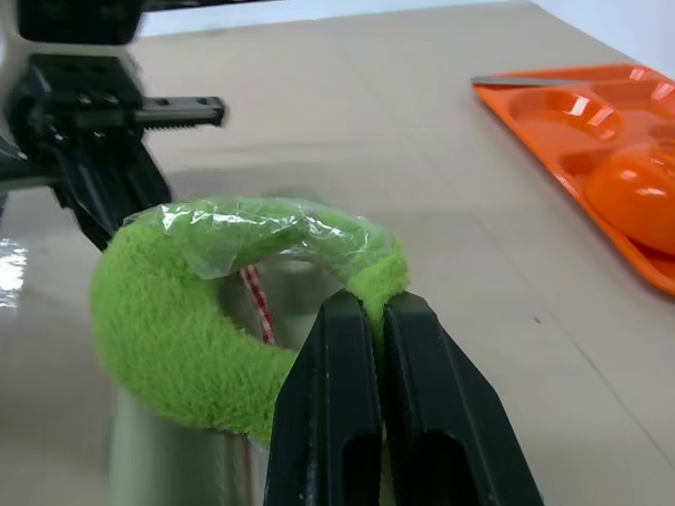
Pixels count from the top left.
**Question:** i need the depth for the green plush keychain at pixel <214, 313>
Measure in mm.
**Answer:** 102

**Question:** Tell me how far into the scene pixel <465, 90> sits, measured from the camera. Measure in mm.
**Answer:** 515

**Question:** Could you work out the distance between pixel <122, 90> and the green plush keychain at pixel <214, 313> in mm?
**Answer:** 125

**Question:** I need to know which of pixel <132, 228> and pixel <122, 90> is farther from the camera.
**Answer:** pixel <122, 90>

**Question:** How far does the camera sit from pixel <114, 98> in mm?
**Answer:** 173

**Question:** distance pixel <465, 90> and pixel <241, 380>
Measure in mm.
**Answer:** 505

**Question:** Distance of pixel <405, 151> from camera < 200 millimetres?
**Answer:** no

